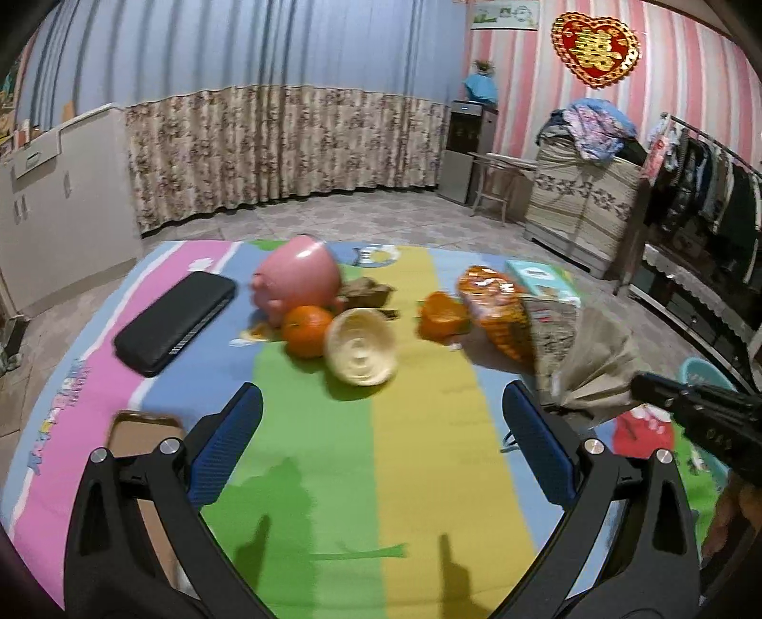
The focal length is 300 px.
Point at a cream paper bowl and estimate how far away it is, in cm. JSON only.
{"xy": [361, 355], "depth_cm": 23.6}
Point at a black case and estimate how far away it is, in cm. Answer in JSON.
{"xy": [152, 340], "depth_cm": 21.5}
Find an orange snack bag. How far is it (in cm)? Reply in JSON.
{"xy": [490, 297], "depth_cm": 26.7}
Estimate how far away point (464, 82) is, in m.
2.138
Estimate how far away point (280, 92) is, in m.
1.651
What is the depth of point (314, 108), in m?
1.885
